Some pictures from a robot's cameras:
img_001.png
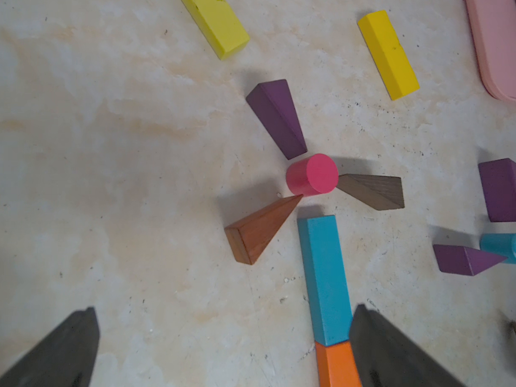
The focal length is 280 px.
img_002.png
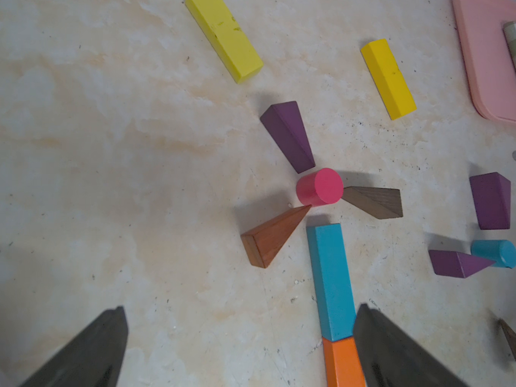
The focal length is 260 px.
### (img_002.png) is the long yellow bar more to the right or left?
right

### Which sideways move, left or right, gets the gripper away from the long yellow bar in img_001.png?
left

